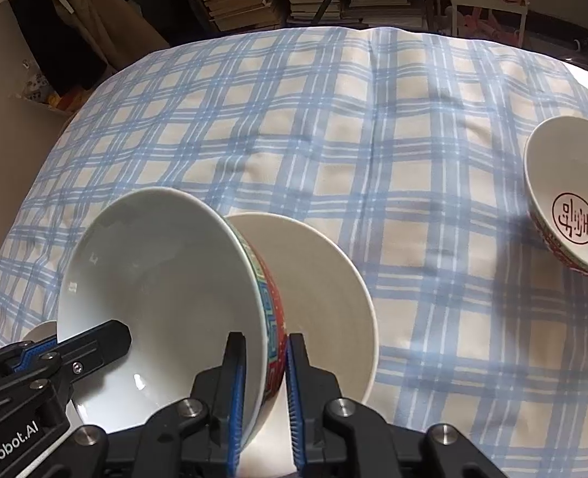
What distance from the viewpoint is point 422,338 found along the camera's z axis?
176 millimetres

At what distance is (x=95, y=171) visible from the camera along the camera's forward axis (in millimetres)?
326

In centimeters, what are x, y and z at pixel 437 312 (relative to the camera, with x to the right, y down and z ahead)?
(8.4, 4.1, 18.0)

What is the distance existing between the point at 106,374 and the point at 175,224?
0.079 m

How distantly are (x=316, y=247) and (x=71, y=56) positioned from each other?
1070mm

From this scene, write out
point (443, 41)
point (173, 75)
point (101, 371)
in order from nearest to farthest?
point (101, 371) → point (443, 41) → point (173, 75)

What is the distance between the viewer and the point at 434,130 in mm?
228

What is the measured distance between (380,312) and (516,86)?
0.816ft

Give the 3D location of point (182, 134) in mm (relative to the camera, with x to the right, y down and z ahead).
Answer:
(-109, -105, 309)

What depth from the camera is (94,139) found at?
0.360 meters

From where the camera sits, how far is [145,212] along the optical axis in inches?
4.91

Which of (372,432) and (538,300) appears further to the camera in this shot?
(538,300)

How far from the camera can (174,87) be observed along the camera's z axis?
357 mm

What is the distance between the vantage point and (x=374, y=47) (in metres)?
0.304

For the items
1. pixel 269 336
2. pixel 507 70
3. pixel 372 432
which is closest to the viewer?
pixel 372 432

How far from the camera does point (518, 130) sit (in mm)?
218

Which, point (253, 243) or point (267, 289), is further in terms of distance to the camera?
point (253, 243)

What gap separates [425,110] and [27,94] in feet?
3.783

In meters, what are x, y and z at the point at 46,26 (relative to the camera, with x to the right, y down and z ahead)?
(-0.692, -0.641, 0.626)

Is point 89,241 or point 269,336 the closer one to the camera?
point 269,336

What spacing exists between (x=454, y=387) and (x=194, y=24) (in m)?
1.166

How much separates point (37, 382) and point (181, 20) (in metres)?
1.168

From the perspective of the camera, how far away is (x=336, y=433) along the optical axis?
70 mm
